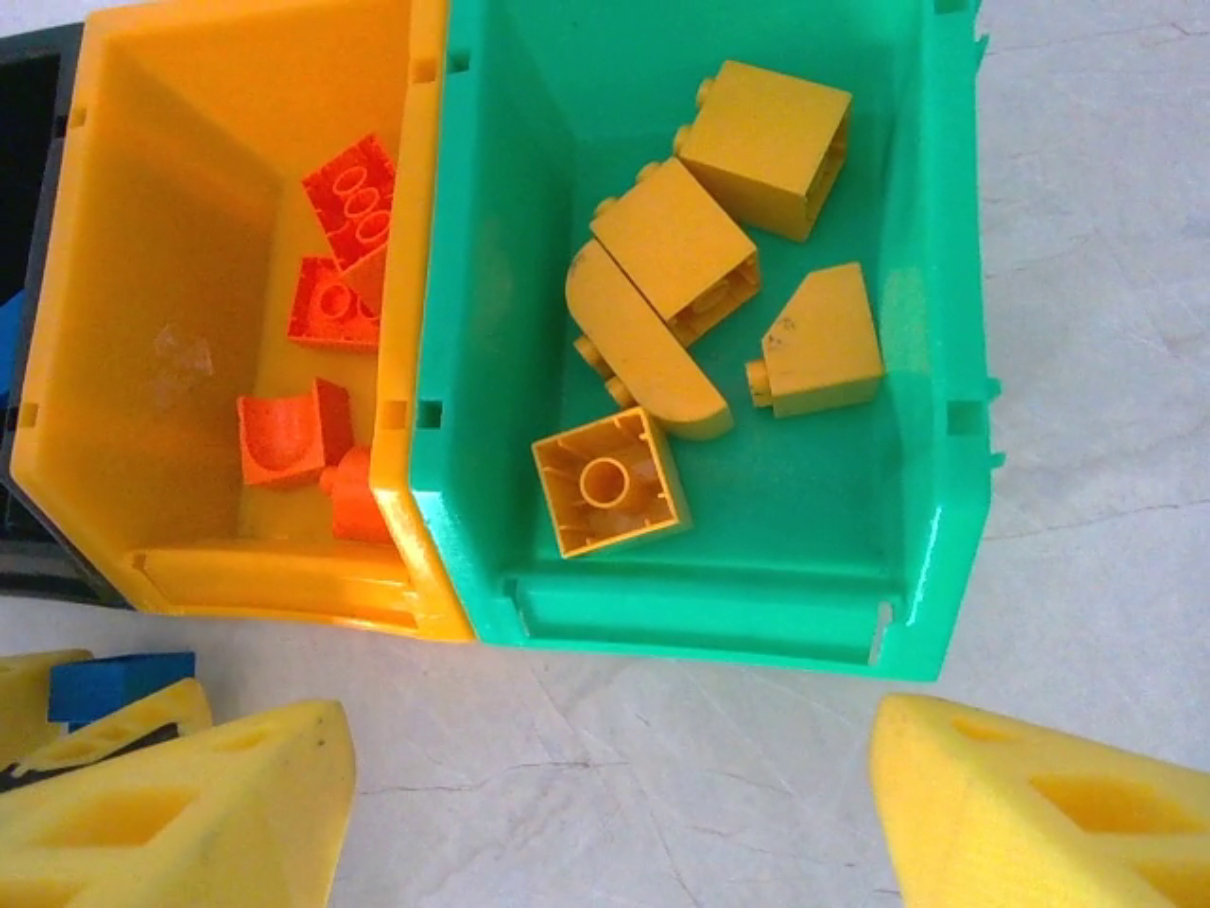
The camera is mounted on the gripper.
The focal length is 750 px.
Is the yellow lego at x=677, y=246 nearer the camera than the yellow-orange bin, or is it the reverse?
Answer: the yellow lego
What width must the gripper clear to close on the yellow lego at x=677, y=246?
Answer: approximately 3.2 cm
How long is the yellow lego at x=677, y=246?
Answer: approximately 4.8 cm
What is the depth value of the small yellow plastic brick at x=821, y=364?
Answer: approximately 19.3 cm
